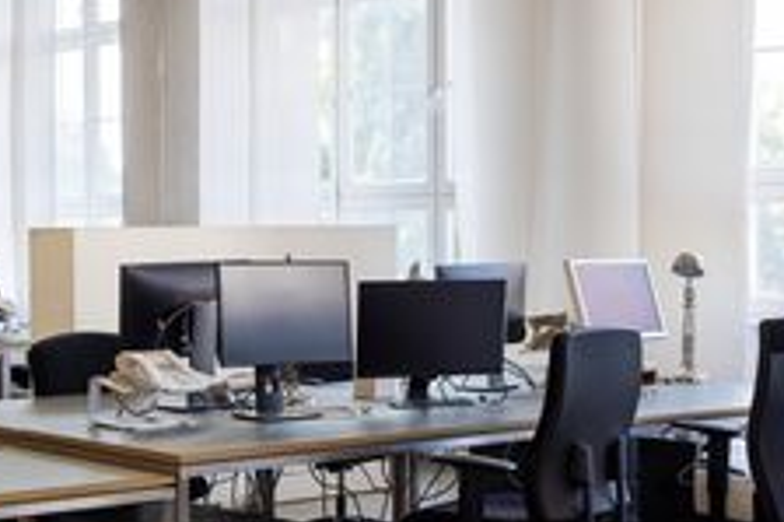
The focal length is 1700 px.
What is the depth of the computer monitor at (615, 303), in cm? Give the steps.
Edges: (569, 300), (658, 300)
True size across the view: about 32.3 cm
Size in pixels = 658 - 569 = 89 px
Depth = focal length * true size / size in pixels = 1700 * 32.3 / 89 = 617.0 cm
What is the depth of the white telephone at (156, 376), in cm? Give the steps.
Edges: (104, 382), (222, 382)
True size across the view: about 33.0 cm
Size in pixels = 222 - 104 = 118 px
Depth = focal length * true size / size in pixels = 1700 * 33.0 / 118 = 475.4 cm
